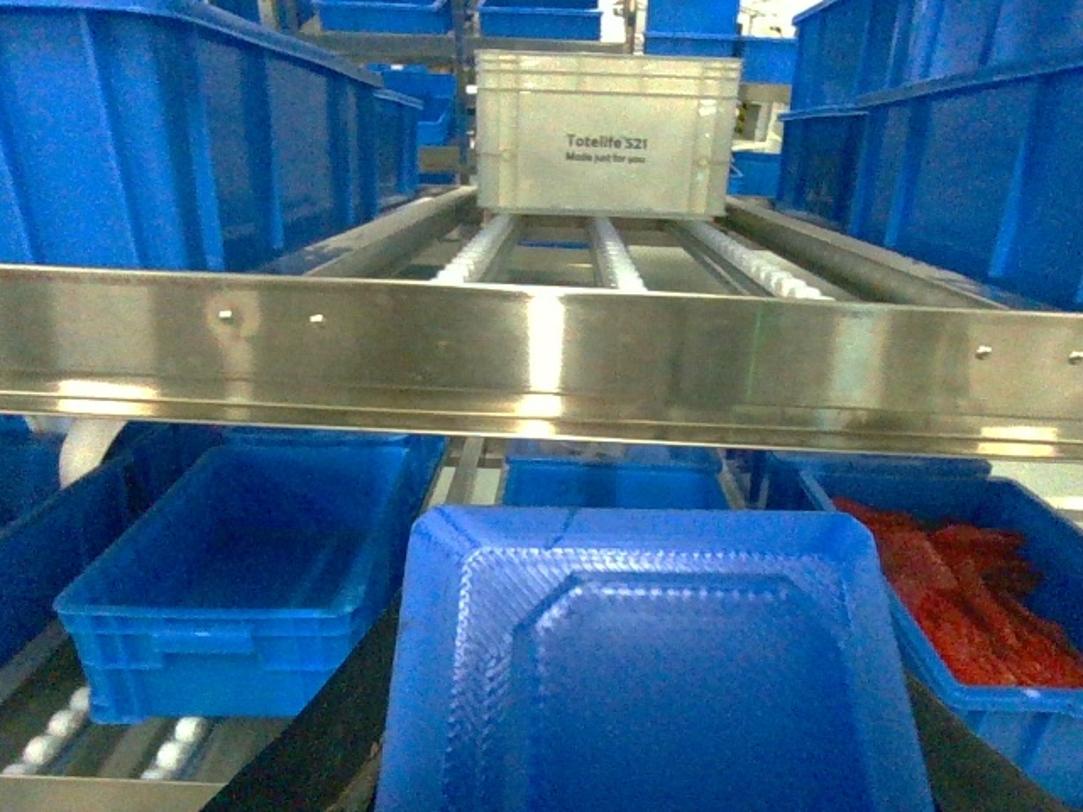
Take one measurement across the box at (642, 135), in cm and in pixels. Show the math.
Physical span: about 36.4 cm
Opposite edges: (478, 130), (732, 139)
Span in the image = sqrt((732 - 478)^2 + (139 - 130)^2) = 254 px
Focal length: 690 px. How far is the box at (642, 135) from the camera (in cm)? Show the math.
Depth = focal length * physical span / span in the image = 690 * 36.4 / 254 = 98.9 cm
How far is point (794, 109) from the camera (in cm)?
115.1
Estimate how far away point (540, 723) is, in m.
0.061
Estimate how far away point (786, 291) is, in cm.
60.5
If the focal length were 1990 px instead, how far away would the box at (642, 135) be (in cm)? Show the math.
Depth = focal length * physical span / span in the image = 1990 * 36.4 / 254 = 285.2 cm
